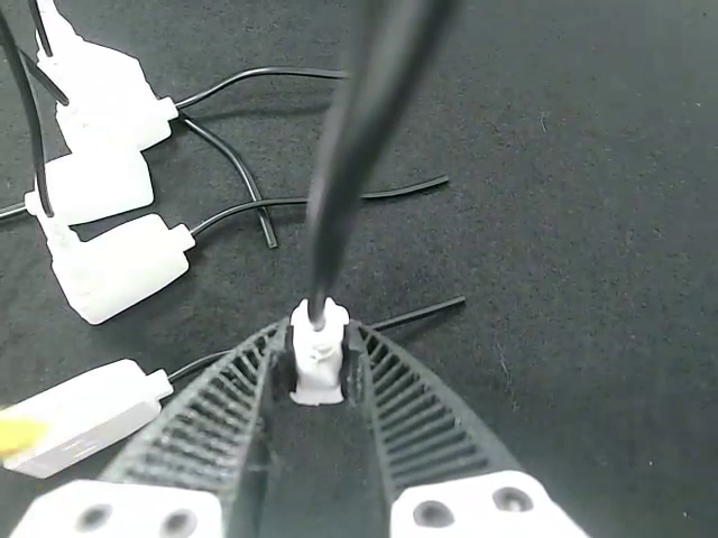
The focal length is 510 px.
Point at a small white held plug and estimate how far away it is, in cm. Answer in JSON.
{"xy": [316, 363], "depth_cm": 12.0}
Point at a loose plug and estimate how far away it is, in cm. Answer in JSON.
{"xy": [79, 418], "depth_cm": 17.4}
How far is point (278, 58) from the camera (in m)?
0.303
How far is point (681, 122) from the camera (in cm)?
27.6
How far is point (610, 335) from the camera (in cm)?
21.8
